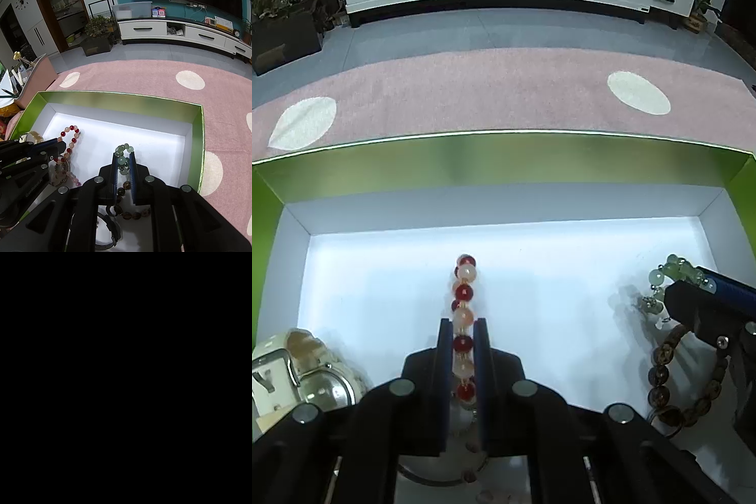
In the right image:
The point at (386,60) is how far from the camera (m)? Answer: I'd estimate 0.983 m.
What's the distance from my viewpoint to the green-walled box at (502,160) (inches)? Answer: It's 5.2 in away.
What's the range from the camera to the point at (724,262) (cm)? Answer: Approximately 17.5 cm.
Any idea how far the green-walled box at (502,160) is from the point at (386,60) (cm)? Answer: approx 119.0 cm
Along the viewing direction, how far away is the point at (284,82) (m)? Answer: About 0.920 m.
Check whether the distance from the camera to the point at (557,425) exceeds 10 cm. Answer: no
